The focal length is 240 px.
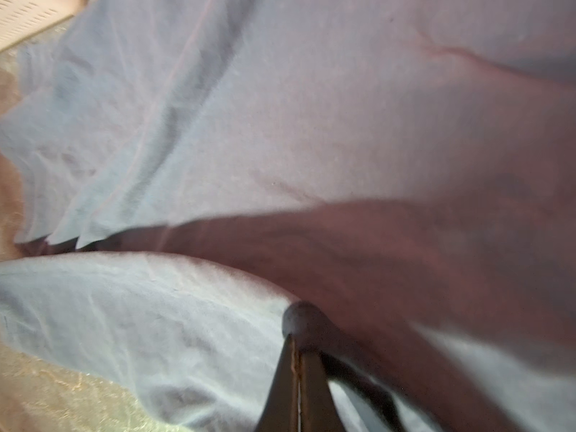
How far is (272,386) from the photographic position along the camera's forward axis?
70 millimetres

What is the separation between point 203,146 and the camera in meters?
0.181

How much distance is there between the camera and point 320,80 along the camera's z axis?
14.2 cm

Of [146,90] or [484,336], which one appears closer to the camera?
[484,336]

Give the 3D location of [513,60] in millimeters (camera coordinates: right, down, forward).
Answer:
(101, -65, 103)

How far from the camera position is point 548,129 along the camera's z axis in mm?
99

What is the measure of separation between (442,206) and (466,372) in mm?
78

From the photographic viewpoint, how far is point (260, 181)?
162mm

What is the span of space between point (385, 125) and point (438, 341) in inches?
4.26

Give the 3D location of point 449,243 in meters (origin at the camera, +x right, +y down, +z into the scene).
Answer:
(0.080, 0.013, 0.117)

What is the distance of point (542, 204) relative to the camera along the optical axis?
10.1 centimetres

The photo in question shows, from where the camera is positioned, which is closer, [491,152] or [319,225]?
[491,152]

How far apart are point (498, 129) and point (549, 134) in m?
0.018

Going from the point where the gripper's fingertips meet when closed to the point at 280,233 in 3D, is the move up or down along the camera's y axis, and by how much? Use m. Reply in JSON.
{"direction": "up", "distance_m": 0.038}

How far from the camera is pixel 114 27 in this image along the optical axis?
227 millimetres

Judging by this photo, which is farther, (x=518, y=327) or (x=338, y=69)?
(x=338, y=69)

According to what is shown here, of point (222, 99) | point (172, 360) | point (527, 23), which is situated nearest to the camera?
point (527, 23)

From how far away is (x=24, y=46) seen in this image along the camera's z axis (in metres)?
0.311

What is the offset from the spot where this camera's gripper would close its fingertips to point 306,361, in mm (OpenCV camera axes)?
(4, -5, -18)

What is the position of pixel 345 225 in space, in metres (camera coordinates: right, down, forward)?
(0.033, 0.005, 0.139)

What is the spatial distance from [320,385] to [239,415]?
13.3cm

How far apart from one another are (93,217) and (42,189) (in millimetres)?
135

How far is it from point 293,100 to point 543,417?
19.1 centimetres

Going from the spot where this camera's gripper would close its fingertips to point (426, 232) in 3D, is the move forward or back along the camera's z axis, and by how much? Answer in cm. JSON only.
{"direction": "forward", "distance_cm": 2.6}

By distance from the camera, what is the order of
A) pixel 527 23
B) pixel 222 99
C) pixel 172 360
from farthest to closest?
1. pixel 172 360
2. pixel 222 99
3. pixel 527 23

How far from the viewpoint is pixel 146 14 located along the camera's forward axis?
0.206 meters

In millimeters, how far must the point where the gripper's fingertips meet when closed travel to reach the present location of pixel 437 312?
78
